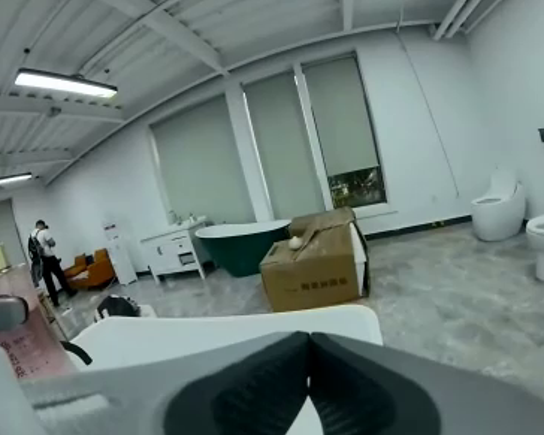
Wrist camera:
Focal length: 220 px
(1) Could you check which is nearer to the camera, the point at (x=477, y=120) or the cardboard box near (x=313, y=268)? Tell me briefly.
Solution: Going with the cardboard box near (x=313, y=268).
(2) In three-dimensional space, how far apart are the cardboard box near (x=313, y=268) and the bathtub near (x=242, y=251)? Tell me briefly.
Solution: Best guess: 1.29 meters.
(3) What distance is the point at (x=195, y=241) from the camera at? Tell me briefly.
Solution: 3.23 meters or so.
(4) Is the point at (x=307, y=126) less than 5 meters out from the lens?
Solution: yes
(5) Report the depth value at the bathtub near (x=242, y=251). Tell me briefly.
Solution: Roughly 2.73 meters from the viewpoint.
(6) Distance from the point at (x=345, y=298) to the point at (x=477, y=120)? Tell me briefly.
Solution: 2.89 meters
(7) What's the distance to the point at (x=160, y=177) from the camera position? Tell me briefly.
Solution: 3.73 meters or so.
(8) Can you tell how much farther the camera is from the point at (x=124, y=115) than from the point at (x=320, y=277)? Tell me briefly.
Solution: Approximately 1.77 meters.
